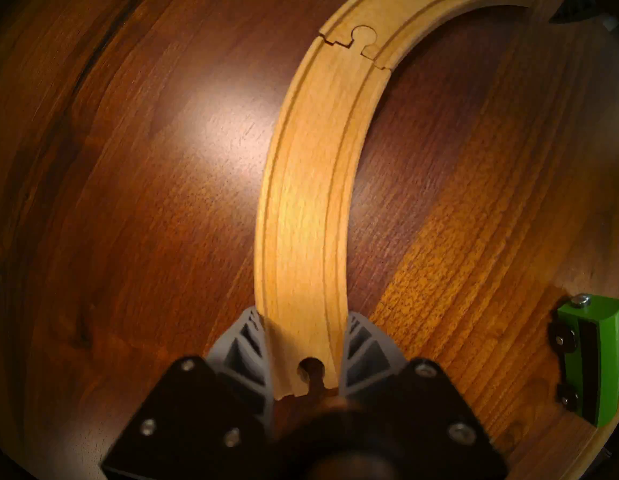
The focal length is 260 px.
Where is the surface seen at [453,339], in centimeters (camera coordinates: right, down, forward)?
(7.1, 4.9, 12.1)

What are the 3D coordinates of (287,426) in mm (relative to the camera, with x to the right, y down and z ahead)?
(-11, 94, 121)

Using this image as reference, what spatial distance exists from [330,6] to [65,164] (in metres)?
0.176

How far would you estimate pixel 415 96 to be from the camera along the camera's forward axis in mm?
124

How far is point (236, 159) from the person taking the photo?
0.126 m

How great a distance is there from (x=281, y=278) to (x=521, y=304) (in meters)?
0.123

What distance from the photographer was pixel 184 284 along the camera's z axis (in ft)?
0.411

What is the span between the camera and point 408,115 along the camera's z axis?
0.124 meters

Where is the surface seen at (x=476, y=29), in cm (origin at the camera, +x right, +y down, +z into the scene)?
(9.7, -12.3, 12.5)

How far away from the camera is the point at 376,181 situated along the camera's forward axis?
12.4 cm

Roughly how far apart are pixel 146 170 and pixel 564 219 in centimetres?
22.6

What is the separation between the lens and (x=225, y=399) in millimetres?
63

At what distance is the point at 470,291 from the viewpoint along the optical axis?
12.2cm

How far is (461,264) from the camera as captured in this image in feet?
0.400

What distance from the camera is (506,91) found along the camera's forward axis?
0.123 meters

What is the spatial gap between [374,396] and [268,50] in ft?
0.519

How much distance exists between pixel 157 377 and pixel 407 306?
134 mm

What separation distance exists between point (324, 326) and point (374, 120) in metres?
0.101
